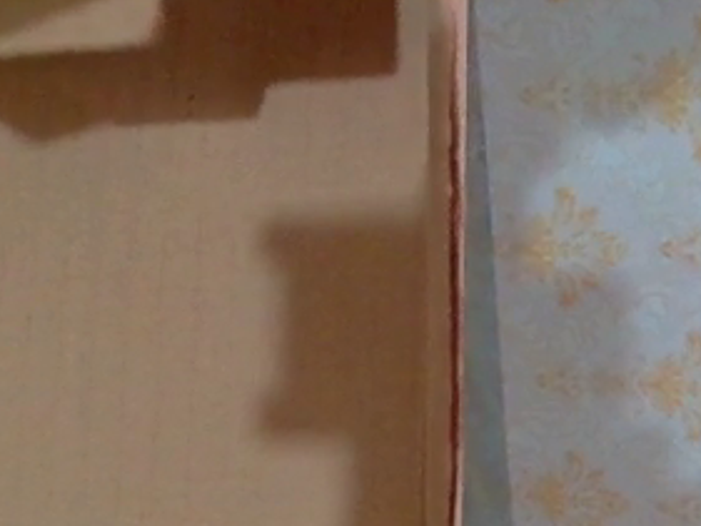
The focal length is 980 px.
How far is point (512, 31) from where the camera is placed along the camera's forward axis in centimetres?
43.6

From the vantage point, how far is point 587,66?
428 millimetres

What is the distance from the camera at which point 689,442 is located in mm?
472

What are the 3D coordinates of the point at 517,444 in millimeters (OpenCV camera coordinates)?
(90, 97, 511)

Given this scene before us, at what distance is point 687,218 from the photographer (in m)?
0.43

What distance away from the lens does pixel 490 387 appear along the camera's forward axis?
0.48m

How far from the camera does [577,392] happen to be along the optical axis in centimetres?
48.6

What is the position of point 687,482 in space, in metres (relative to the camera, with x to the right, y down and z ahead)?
(0.173, 0.112, 0.480)

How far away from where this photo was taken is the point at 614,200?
44.4cm

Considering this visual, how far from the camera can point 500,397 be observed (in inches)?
19.65

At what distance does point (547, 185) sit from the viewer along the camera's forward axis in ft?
1.49
